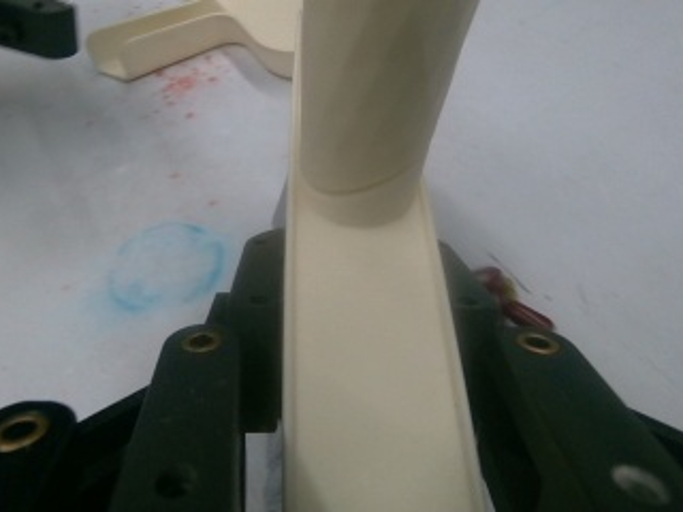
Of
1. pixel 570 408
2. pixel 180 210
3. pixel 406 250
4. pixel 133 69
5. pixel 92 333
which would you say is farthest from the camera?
pixel 133 69

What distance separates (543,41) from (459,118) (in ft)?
0.265

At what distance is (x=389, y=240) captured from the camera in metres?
0.091

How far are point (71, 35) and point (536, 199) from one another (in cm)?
19.1

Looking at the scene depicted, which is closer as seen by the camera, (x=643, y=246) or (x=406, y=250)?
(x=406, y=250)

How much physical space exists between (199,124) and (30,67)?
14.6 cm

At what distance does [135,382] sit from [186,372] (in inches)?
4.29

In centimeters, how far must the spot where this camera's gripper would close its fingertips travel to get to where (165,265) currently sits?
10.3

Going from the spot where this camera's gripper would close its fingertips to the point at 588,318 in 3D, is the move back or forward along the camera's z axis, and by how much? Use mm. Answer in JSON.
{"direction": "forward", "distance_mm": 50}

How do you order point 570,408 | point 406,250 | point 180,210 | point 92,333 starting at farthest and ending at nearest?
point 180,210 > point 92,333 > point 406,250 > point 570,408

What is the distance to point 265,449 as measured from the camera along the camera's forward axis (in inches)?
5.14

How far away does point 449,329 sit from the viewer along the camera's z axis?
0.079m

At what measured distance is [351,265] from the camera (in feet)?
0.284

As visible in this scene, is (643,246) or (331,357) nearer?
(331,357)

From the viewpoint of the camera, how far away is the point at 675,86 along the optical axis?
9.11 inches

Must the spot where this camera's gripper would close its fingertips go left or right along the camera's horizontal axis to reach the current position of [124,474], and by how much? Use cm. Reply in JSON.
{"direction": "left", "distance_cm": 2.3}

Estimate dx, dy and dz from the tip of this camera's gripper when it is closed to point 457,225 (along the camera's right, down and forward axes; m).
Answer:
(0.046, -0.019, 0.076)

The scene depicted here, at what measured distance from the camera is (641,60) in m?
0.245

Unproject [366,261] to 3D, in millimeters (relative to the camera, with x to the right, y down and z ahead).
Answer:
(4, 1, 87)

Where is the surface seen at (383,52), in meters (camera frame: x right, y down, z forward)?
(0.006, -0.029, 0.067)

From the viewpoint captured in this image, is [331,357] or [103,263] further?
[103,263]

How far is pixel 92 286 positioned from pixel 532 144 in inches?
7.86

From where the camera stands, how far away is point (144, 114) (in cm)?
24.7

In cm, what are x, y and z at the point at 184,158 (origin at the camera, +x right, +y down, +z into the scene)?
(-7.7, -4.8, 22.3)

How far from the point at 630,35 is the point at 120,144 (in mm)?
276

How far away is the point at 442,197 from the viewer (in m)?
0.198

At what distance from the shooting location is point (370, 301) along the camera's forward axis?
3.23 inches
